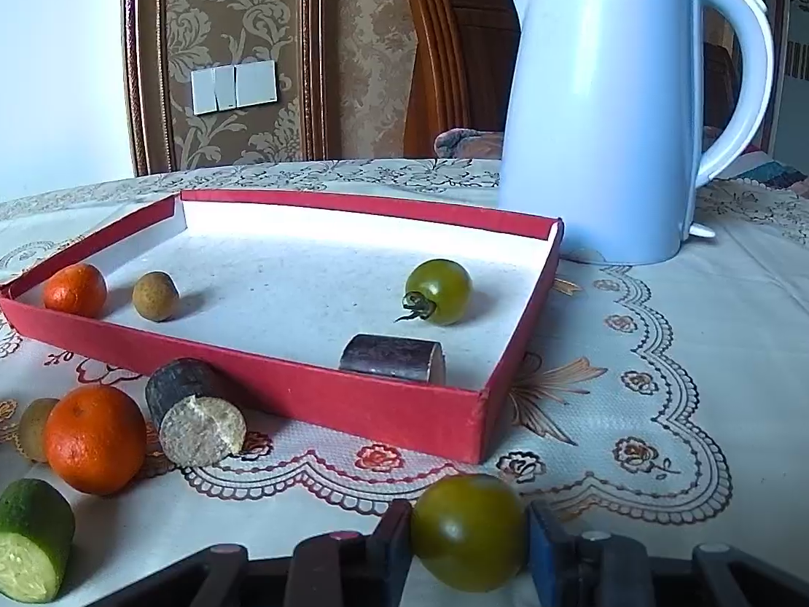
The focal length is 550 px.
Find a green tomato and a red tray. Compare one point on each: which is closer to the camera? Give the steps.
Green tomato: pixel (468, 531), depth ≈ 12.4 cm
Red tray: pixel (340, 393), depth ≈ 19.3 cm
Comparison: 12.4 < 19.3
Answer: green tomato
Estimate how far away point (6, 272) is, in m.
0.360
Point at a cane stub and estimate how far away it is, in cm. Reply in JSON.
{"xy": [198, 414], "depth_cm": 18.0}
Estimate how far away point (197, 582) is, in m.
0.077
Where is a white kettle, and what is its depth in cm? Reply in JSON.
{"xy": [603, 108], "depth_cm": 32.4}
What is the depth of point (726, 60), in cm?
200.5
